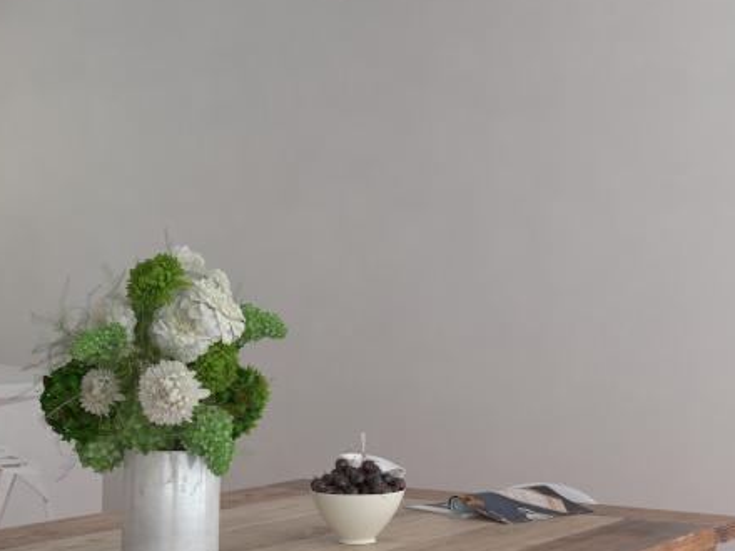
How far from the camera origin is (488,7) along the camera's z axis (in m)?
4.19

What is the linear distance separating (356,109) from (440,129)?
0.31 metres

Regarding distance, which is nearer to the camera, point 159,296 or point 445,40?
point 159,296

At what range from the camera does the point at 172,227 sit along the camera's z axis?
4.88 meters

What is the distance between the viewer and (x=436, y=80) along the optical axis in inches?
169

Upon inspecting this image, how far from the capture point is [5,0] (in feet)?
17.6

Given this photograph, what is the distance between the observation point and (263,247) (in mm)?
4656

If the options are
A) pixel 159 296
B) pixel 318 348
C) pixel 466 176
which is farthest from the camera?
pixel 318 348

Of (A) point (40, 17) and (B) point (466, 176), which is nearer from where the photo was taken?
(B) point (466, 176)

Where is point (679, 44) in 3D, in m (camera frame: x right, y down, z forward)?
(0.82, -0.61, 3.84)

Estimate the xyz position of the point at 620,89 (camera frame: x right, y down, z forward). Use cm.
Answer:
(68, -50, 394)

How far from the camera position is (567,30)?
4040 millimetres

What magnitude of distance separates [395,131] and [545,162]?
523 millimetres

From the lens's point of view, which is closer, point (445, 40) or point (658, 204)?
point (658, 204)

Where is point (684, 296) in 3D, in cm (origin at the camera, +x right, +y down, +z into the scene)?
(82, 6, 383)

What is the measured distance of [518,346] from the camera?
4115 millimetres

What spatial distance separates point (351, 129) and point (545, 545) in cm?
237

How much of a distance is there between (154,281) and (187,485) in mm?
283

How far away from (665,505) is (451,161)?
1140mm

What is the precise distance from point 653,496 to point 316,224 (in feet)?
4.40

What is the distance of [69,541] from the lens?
2.34 meters

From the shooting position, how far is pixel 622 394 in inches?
155

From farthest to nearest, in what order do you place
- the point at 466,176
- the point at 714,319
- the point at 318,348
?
the point at 318,348, the point at 466,176, the point at 714,319
